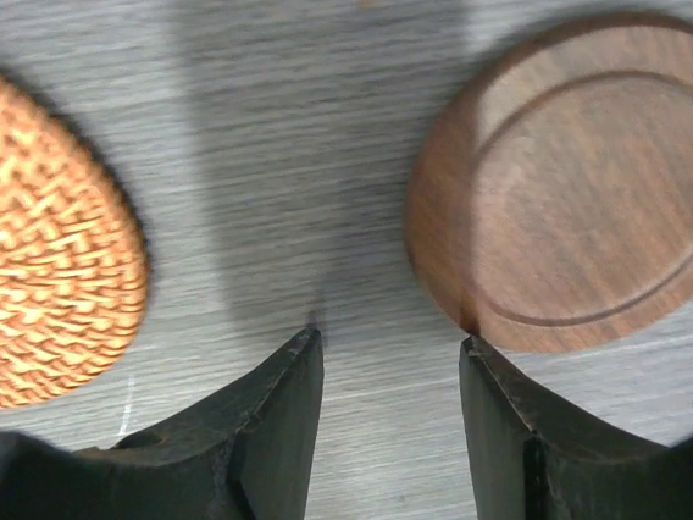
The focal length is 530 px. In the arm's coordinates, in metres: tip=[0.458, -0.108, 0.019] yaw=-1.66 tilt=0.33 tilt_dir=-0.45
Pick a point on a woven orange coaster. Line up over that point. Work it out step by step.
Woven orange coaster: pixel (20, 260)
Going straight down, the gripper lands at: (387, 334)
Offset right in the image ≈ -0.086 m
Offset up in the image ≈ 0.034 m
Image right, in the arm's axes = (cos(yaw), sin(yaw)) = (cos(-1.66), sin(-1.66)) = (-0.089, -0.996)
Image up, in the arm's axes = (-sin(yaw), cos(yaw)) = (0.996, -0.089)
Move = offset right · image right + offset up · image up = -0.086 · (-0.089, -0.996) + 0.034 · (0.996, -0.089) = (0.042, 0.083) m
New position = tip + move = (0.458, -0.108) + (0.042, 0.083) = (0.500, -0.025) m
Length of the move = √(0.042² + 0.083²) = 0.093 m
Lined up before moving (within 0.02 m)? 0.093 ≥ 0.02, so no
